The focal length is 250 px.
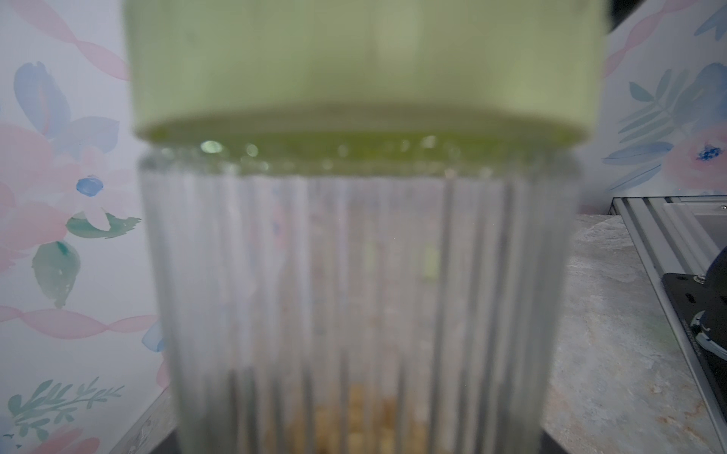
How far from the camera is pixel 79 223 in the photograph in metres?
0.387

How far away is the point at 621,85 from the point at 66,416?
1.005 meters

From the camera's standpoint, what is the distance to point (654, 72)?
40.0 cm

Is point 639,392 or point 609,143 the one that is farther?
point 609,143

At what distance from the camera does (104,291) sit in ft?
1.363

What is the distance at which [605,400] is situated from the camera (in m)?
0.288

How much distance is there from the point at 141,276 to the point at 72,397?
182 mm

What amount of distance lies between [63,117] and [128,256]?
21.1 centimetres

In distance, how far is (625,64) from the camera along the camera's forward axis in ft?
1.338

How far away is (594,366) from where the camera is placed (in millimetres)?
315

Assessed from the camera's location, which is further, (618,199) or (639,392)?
(618,199)

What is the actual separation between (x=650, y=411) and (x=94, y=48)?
2.810ft

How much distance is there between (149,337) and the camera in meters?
0.468

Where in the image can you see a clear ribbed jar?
(353, 275)

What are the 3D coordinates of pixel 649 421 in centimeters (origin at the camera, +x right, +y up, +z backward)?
(30.5, -18.6, -26.6)

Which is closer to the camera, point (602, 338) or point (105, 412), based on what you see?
point (602, 338)

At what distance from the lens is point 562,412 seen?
0.951 ft

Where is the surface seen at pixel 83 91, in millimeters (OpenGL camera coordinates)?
(-417, 200, -386)
